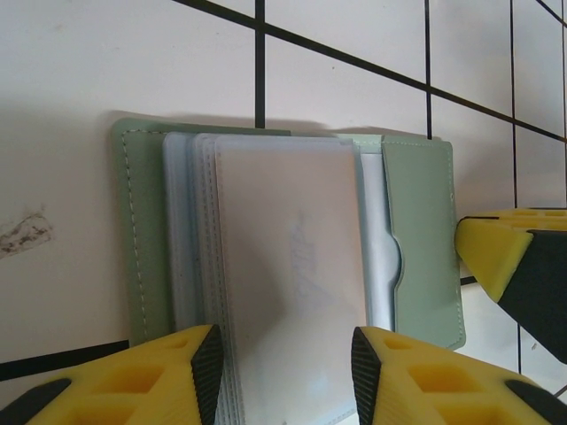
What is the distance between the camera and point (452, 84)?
0.620ft

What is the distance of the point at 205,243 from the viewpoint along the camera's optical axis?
9.4cm

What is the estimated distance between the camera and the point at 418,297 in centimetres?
15.1

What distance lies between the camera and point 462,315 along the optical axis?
0.562ft

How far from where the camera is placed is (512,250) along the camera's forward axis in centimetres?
14.8

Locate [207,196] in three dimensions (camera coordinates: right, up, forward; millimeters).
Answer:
(-20, 5, 93)

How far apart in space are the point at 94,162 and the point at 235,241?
0.04 m

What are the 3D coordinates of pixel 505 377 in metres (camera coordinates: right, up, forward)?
(0.042, -0.030, 0.064)

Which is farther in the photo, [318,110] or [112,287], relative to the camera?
[318,110]

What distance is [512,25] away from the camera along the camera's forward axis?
0.23 meters

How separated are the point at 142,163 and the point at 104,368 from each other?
0.05m

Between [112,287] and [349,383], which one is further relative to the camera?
[349,383]

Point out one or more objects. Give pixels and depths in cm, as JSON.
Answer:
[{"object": "top frosted sleeve", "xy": [293, 257], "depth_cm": 10.6}]

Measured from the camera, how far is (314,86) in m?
0.13

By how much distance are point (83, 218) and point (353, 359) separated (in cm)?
7.9

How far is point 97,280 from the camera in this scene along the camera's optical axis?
0.09m

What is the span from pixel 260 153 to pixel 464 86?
0.16 metres

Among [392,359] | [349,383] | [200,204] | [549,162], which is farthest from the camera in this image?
[549,162]
